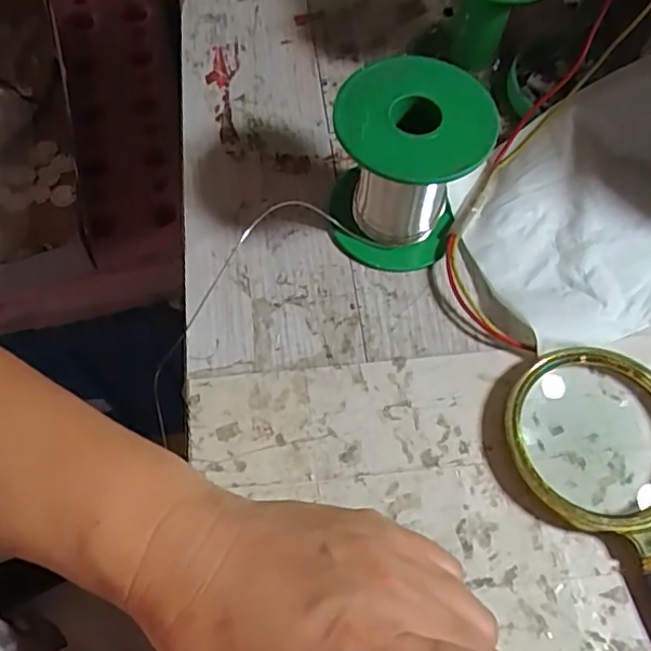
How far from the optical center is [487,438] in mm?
267

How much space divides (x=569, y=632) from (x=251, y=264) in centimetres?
20.5

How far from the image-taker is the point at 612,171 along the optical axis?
12.49 inches

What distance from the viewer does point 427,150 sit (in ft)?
0.813

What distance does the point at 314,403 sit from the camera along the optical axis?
273 millimetres

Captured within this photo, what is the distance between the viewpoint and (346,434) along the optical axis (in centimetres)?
26.8

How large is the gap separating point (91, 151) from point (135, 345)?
24.4 centimetres

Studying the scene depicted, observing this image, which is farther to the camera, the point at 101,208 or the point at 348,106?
the point at 101,208

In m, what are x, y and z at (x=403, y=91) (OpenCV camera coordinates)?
(0.033, -0.098, 0.262)

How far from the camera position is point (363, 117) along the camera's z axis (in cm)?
25.5

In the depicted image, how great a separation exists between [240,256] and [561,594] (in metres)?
0.200

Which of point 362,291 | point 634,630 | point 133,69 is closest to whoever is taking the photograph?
point 634,630

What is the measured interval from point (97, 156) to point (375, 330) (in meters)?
0.461

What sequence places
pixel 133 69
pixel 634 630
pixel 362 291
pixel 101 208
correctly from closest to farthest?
pixel 634 630 < pixel 362 291 < pixel 101 208 < pixel 133 69

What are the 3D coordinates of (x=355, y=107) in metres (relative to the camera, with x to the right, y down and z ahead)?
(0.012, -0.089, 0.257)

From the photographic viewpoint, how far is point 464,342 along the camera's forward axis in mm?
288

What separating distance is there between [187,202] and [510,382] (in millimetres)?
179

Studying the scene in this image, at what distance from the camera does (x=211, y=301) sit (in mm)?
292

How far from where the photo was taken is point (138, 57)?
27.60 inches

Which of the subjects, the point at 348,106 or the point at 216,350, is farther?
the point at 216,350

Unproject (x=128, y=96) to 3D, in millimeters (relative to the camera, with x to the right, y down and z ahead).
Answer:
(-210, -243, 667)

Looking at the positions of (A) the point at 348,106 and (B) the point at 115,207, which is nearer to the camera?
(A) the point at 348,106

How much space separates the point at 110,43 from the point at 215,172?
0.500 meters
